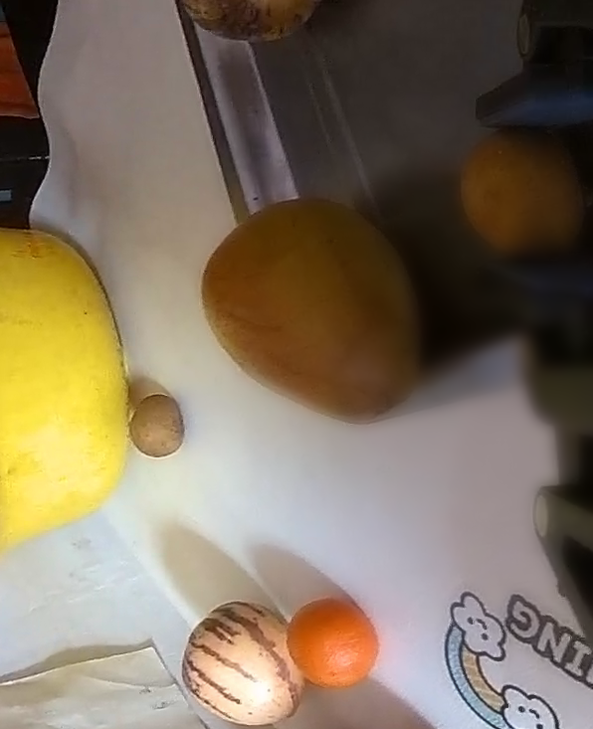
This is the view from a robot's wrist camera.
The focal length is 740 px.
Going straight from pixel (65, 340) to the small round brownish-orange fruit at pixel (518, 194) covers 27.0cm.
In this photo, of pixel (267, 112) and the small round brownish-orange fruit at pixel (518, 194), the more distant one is pixel (267, 112).
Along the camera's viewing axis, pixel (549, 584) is 18.5cm out.
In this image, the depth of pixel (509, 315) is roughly 17.4cm.
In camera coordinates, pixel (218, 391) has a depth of 31.8cm.
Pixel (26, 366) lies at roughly 33.2cm from the camera.
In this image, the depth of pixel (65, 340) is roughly 35.3cm.
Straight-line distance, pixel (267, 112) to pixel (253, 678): 21.5cm.
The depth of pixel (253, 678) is 27.6cm.
